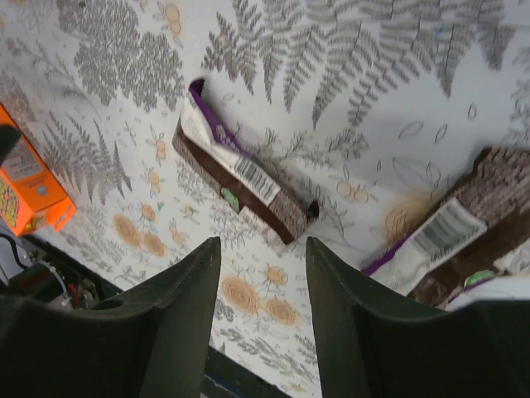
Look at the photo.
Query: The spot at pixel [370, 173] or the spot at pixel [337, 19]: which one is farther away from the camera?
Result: The spot at pixel [370, 173].
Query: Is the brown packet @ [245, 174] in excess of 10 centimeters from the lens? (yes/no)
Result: Yes.
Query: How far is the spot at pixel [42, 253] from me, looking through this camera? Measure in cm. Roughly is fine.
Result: About 51 centimeters.
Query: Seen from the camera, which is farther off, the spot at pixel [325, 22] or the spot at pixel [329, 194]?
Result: The spot at pixel [329, 194].
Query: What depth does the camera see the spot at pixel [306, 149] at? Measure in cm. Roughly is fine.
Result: About 19 centimeters.
